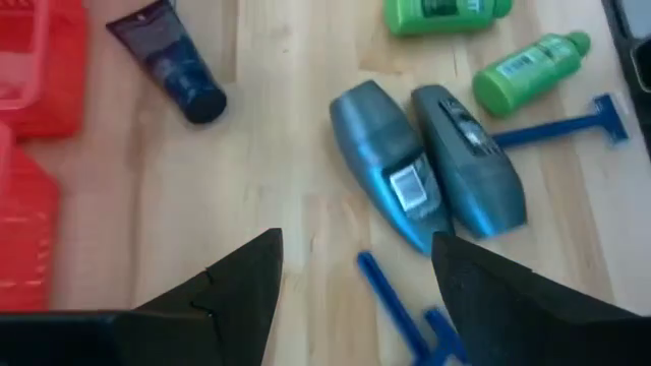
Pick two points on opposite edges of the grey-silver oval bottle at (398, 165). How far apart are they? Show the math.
Actual span ≈ 4.5 cm
Edge pixels: (363, 189), (423, 149)
Span in pixels = √((423 - 363)² + (189 - 149)²) = 72 px
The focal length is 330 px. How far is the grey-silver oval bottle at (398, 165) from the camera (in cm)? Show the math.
Distance = focal length · actual span / span in pixels = 330 · 4.5 / 72 = 20.6 cm
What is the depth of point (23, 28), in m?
0.23
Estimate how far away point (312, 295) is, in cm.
20.8
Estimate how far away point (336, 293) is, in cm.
21.1
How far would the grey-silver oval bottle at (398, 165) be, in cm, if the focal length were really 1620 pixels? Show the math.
Distance = focal length · actual span / span in pixels = 1620 · 4.5 / 72 = 101.2 cm
